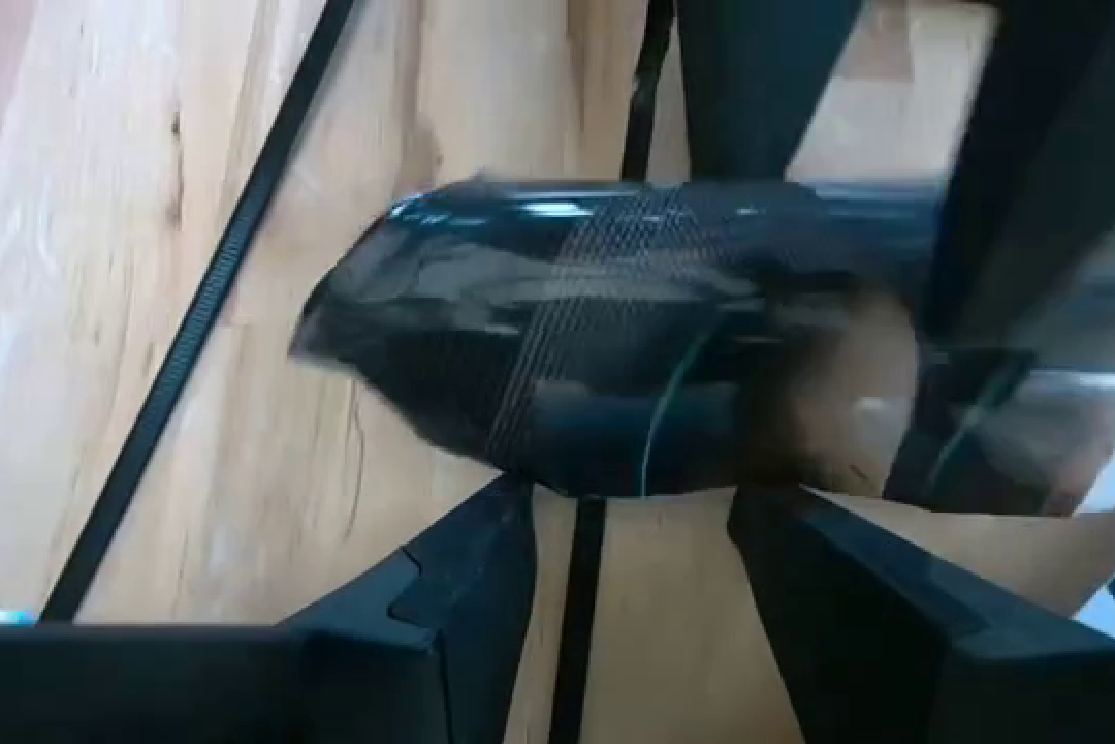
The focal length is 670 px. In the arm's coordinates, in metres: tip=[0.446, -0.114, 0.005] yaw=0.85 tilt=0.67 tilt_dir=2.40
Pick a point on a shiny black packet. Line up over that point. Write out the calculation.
Shiny black packet: pixel (676, 352)
Going straight down, the gripper lands at: (618, 495)
Offset right in the picture ≈ 0.008 m
Offset up in the picture ≈ 0.019 m
Picture right, in the arm's axes = (cos(yaw), sin(yaw)) = (cos(0.85), sin(0.85)) = (0.660, 0.751)
Picture up, in the arm's axes = (-sin(yaw), cos(yaw)) = (-0.751, 0.660)
Move = offset right × picture right + offset up × picture up = 0.008 × (0.660, 0.751) + 0.019 × (-0.751, 0.660) = (-0.009, 0.019) m
Target = tip + move = (0.446, -0.114) + (-0.009, 0.019) = (0.437, -0.095) m
Distance to move = √((-0.009)² + 0.019²) = 0.021 m
Lined up before moving (within 0.02 m)? 0.021 ≥ 0.02, so no
